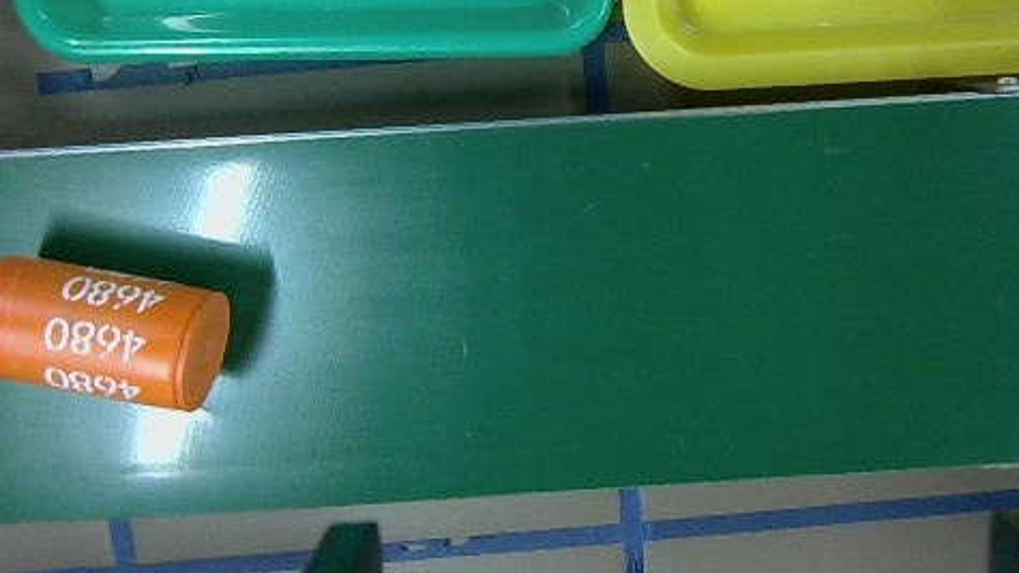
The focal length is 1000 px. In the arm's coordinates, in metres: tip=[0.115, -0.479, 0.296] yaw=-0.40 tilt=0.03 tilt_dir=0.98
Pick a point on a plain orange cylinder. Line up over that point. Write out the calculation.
Plain orange cylinder: pixel (54, 325)
Spot straight below the gripper: (634, 277)
Error right in the image ≈ -0.217 m
Error up in the image ≈ -0.009 m
Image right, in the arm's axes = (cos(yaw), sin(yaw)) = (cos(-0.40), sin(-0.40)) = (0.921, -0.389)
Image up, in the arm's axes = (-sin(yaw), cos(yaw)) = (0.389, 0.921)
Move = error right × image right + error up × image up = -0.217 × (0.921, -0.389) + (-0.009) × (0.389, 0.921) = (-0.203, 0.076) m
New position = tip + move = (0.115, -0.479) + (-0.203, 0.076) = (-0.088, -0.403) m
Distance to move = √((-0.203)² + 0.076²) = 0.217 m
Already lined up (within 0.02 m)? 0.217 ≥ 0.02, so no
